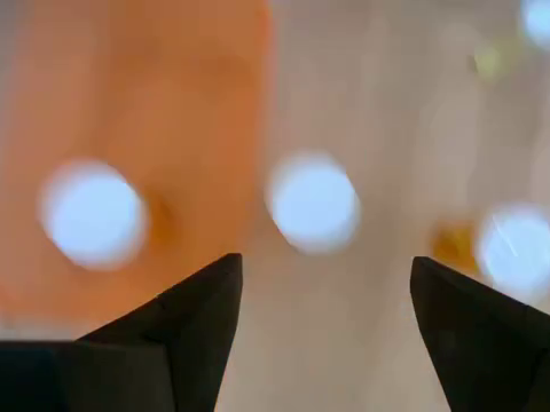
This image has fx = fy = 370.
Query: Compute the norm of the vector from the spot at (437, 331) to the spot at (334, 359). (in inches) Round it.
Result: 7
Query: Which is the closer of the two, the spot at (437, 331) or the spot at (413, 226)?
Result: spot at (437, 331)
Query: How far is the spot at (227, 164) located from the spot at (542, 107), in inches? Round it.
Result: 9
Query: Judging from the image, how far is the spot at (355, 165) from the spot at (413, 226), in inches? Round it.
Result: 2
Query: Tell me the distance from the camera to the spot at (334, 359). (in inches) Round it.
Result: 10
